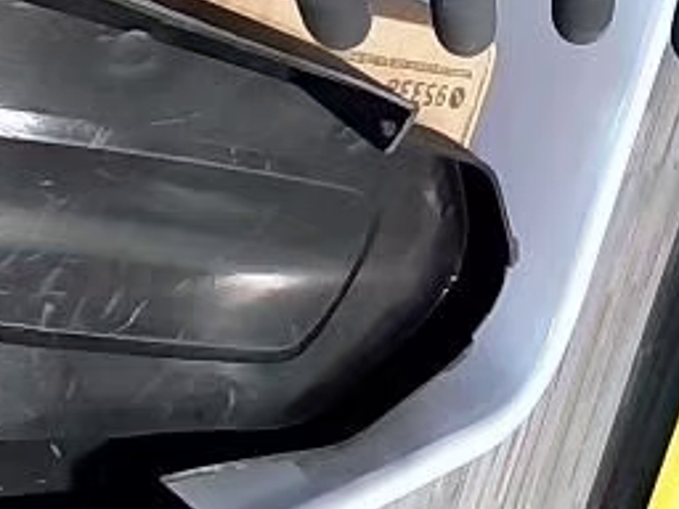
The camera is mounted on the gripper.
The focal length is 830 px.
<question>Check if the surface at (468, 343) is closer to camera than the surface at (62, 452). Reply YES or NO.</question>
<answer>NO.</answer>
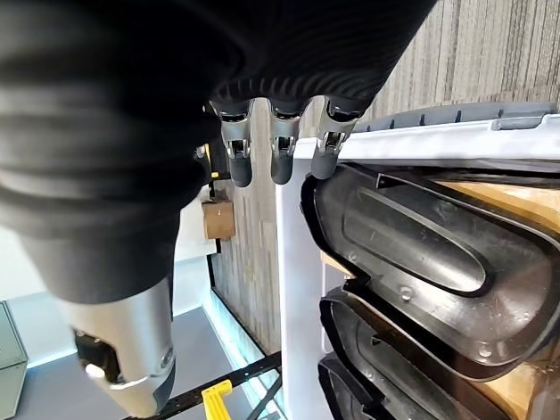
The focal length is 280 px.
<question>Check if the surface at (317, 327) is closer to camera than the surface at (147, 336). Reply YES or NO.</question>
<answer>NO.</answer>
